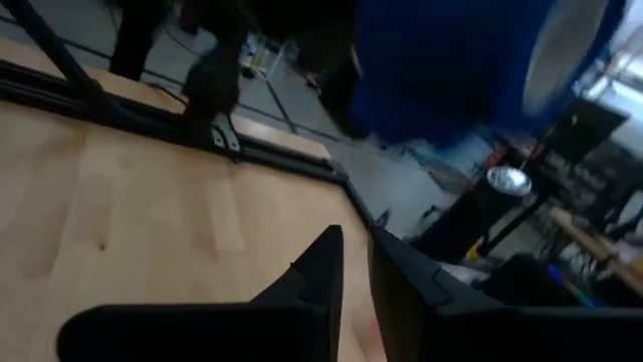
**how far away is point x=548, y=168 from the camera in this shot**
242.8 cm.

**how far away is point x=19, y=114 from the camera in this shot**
43.8 cm.

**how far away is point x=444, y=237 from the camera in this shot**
109.5 cm.

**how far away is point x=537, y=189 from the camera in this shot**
259.0 cm.

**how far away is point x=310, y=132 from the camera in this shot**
338.9 cm.

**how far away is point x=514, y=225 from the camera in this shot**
282.1 cm.

